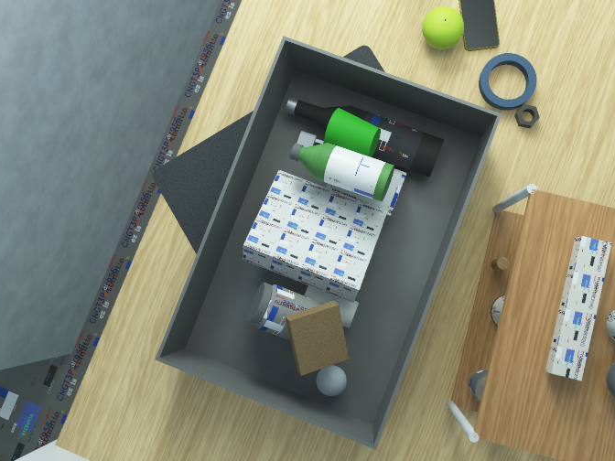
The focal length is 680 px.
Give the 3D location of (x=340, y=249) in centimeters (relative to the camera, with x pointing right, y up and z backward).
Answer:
(5.9, -3.3, -120.1)

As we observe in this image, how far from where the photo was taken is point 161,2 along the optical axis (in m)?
1.782

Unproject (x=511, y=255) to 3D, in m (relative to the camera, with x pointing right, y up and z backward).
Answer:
(0.385, -0.048, -1.286)

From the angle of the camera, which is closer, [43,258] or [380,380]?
[380,380]

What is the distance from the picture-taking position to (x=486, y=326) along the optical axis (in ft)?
4.197

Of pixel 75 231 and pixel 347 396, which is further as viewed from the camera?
pixel 75 231

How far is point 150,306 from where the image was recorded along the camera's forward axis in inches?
53.14

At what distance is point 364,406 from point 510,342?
0.385 metres

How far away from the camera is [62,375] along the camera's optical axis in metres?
2.124

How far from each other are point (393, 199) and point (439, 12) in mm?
366

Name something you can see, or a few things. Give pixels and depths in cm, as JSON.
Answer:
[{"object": "box", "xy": [578, 307], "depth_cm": 97.0}, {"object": "cup", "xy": [351, 133], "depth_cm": 119.1}]

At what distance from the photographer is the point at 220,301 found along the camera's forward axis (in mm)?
1336

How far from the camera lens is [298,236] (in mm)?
1203

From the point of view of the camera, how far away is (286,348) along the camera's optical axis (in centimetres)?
131.8

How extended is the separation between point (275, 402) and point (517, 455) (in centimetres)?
47.6

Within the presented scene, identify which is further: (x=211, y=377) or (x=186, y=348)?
(x=186, y=348)

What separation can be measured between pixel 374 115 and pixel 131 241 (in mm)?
1121

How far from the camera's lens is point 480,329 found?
4.199 feet
